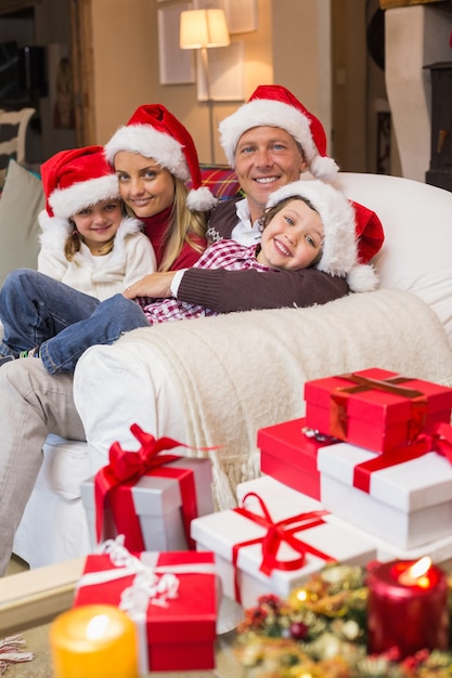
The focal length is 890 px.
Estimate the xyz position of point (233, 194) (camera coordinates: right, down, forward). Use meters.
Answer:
(0.02, -0.41, 2.54)

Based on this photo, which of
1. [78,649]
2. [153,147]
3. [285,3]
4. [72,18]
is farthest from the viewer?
[72,18]

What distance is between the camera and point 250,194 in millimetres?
2320

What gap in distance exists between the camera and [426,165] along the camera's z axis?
466 centimetres

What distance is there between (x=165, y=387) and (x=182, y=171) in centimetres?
101

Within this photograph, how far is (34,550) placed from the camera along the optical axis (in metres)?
2.04

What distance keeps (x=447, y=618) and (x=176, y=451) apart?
2.75 ft

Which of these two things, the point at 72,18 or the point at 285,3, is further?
the point at 72,18

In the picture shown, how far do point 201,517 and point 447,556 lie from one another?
33 centimetres

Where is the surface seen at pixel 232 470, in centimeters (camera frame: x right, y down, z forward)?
(1, 25, 166)

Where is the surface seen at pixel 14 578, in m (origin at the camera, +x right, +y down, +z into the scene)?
(-0.28, 0.32, 1.17)

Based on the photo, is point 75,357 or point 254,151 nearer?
point 75,357

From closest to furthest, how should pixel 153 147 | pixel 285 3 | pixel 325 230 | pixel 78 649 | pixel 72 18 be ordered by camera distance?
pixel 78 649
pixel 325 230
pixel 153 147
pixel 285 3
pixel 72 18

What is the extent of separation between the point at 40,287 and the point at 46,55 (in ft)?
18.3

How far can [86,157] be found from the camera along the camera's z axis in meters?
2.53

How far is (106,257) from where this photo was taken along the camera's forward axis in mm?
2438

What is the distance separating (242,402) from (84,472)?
17.0 inches

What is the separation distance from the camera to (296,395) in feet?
5.61

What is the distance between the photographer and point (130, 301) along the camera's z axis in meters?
1.94

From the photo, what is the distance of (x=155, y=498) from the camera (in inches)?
43.9

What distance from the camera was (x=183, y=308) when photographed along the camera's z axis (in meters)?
2.14

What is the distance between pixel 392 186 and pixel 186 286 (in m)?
0.69

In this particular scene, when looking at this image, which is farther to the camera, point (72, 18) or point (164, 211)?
point (72, 18)
